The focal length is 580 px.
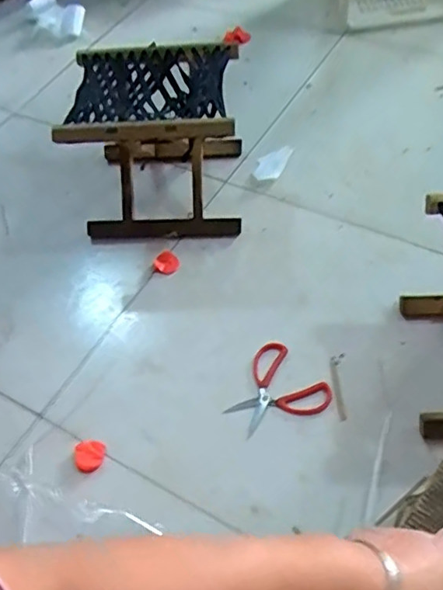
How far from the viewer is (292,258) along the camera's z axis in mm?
1109

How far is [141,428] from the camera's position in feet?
2.956

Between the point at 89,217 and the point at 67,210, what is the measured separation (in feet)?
0.283

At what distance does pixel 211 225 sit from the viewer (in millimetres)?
1145

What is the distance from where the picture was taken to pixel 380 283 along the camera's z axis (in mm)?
1046

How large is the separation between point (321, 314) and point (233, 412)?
9.67 inches

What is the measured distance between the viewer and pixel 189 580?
0.306 metres

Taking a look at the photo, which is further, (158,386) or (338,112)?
(338,112)

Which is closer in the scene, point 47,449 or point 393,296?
point 47,449

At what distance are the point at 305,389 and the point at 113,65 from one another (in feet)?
2.234

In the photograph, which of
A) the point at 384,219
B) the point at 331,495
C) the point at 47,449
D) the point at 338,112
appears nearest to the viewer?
the point at 331,495

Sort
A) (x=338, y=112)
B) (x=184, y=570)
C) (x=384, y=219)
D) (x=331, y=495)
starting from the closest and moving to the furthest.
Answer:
(x=184, y=570) < (x=331, y=495) < (x=384, y=219) < (x=338, y=112)

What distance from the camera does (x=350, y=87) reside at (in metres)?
1.407

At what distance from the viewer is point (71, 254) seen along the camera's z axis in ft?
3.845

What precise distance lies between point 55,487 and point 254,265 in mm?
520

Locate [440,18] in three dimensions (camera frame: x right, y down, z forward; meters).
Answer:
(0.587, -0.742, 1.608)

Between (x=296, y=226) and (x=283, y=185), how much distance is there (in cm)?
12.4

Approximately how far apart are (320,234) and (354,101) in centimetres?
41.7

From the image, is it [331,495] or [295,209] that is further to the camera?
[295,209]

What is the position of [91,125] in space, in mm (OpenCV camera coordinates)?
(-221, -287, 990)

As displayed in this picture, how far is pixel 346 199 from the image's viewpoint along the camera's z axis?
1.203 meters

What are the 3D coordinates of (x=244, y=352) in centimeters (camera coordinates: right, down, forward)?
(3.8, 9.6, 96.6)

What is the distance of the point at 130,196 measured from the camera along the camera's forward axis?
1156mm
